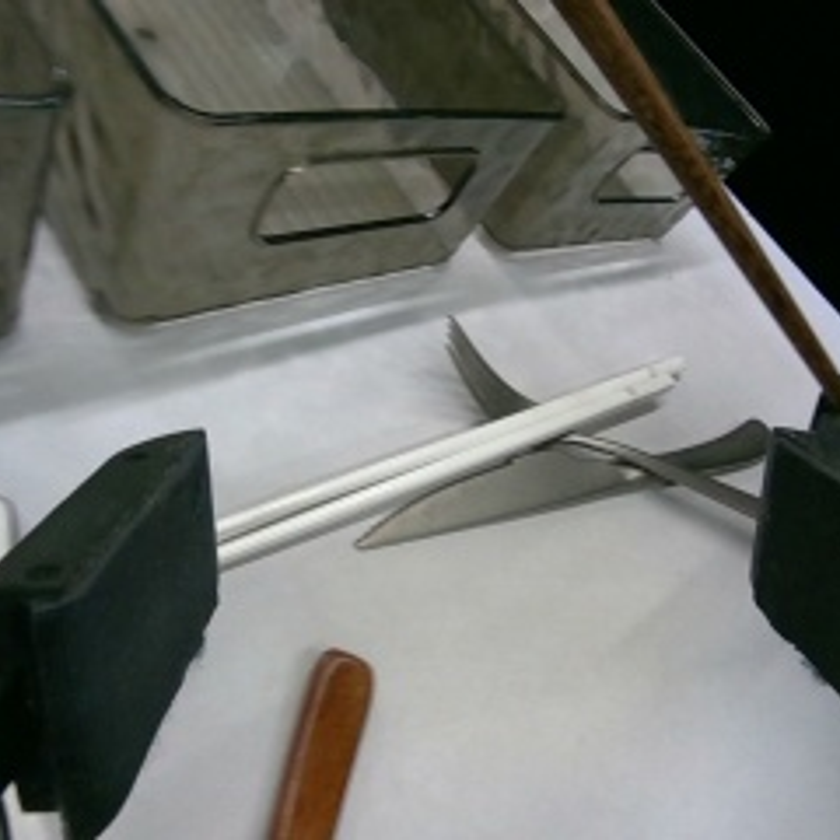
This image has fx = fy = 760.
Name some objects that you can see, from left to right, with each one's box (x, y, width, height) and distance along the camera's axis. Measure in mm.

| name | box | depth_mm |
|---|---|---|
| clear gray plastic bin | [28, 0, 532, 322] | 173 |
| white chopstick | [217, 357, 465, 213] | 218 |
| knife | [357, 420, 413, 130] | 267 |
| silver fork | [448, 318, 315, 200] | 273 |
| clear gray plastic bin | [476, 0, 294, 248] | 316 |

